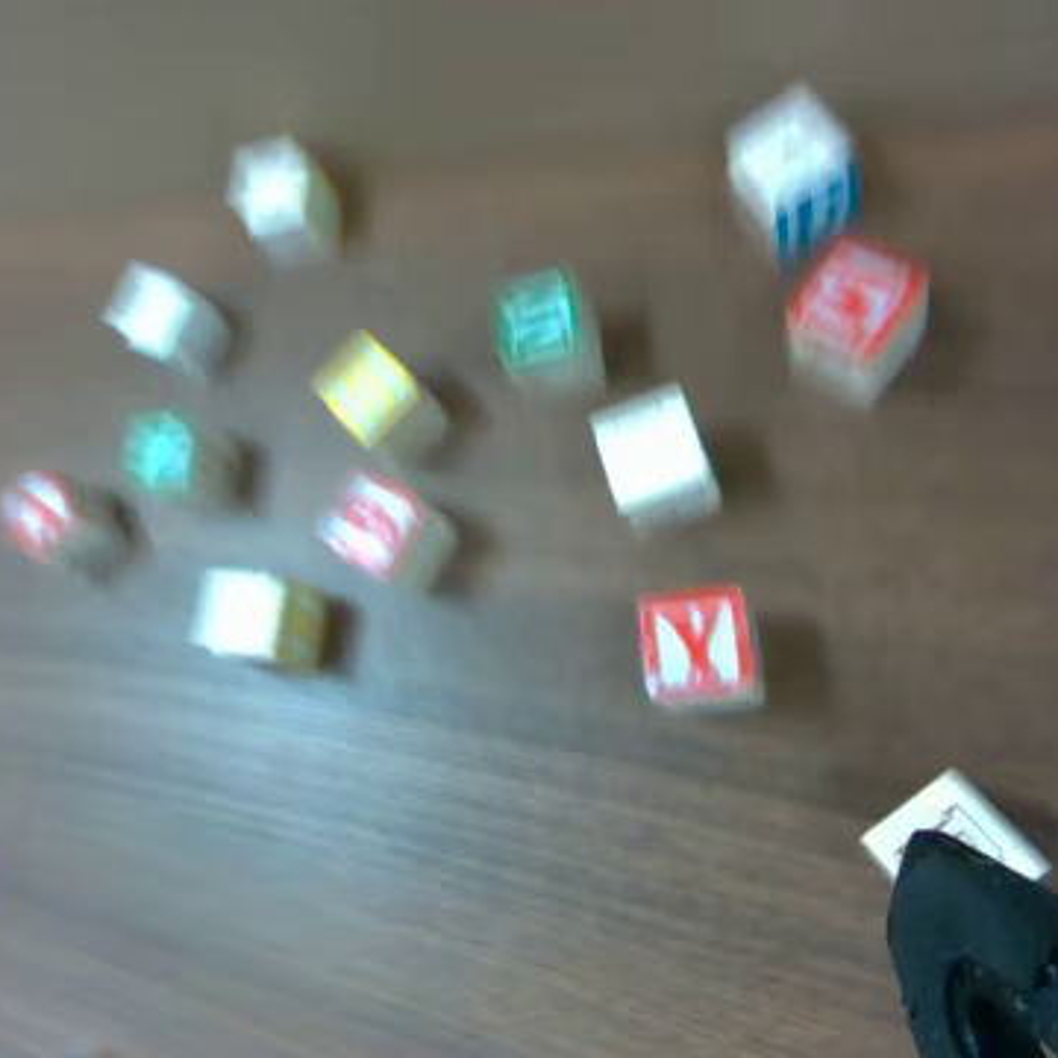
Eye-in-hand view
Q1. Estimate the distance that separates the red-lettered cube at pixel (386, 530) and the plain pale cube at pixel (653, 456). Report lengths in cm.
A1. ~9.5 centimetres.

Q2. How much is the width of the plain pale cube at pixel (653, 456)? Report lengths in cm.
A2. ~3.0 centimetres.

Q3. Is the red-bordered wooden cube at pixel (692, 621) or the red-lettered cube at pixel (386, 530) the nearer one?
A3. The red-bordered wooden cube.

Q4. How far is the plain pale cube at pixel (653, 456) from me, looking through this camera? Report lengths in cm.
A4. ~29.9 centimetres.

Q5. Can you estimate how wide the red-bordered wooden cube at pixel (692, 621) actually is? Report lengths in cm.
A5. ~3.2 centimetres.

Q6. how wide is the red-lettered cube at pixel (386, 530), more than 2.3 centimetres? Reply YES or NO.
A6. YES.

